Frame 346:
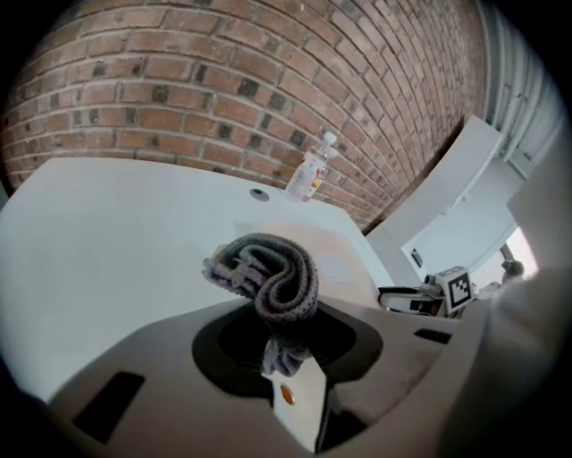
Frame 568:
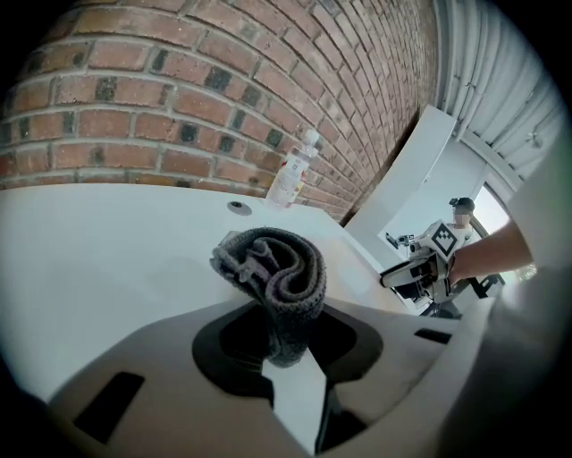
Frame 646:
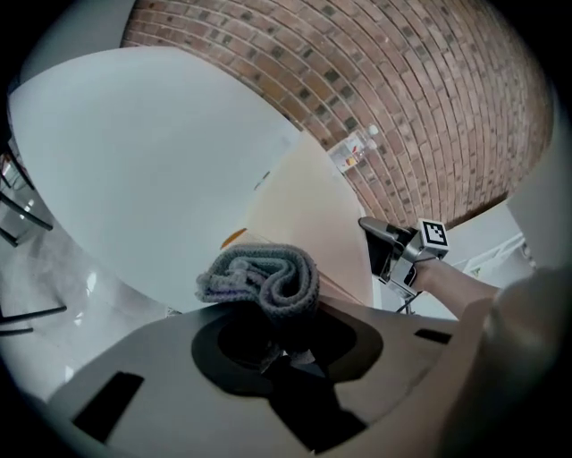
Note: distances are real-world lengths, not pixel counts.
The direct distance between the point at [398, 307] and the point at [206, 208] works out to 1125 mm.
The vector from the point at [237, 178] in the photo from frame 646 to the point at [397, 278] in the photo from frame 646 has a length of 308 mm.
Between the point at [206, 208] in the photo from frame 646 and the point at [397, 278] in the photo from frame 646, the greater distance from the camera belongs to the point at [397, 278] in the photo from frame 646.
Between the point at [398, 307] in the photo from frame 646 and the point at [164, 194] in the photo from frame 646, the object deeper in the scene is the point at [398, 307] in the photo from frame 646.
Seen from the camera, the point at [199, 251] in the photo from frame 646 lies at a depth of 112 mm.
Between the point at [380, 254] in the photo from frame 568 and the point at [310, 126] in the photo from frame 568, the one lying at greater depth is the point at [380, 254] in the photo from frame 568.
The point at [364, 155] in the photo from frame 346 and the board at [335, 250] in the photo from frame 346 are 469 mm apart.
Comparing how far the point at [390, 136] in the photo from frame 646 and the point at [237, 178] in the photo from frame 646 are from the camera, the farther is the point at [390, 136] in the photo from frame 646.
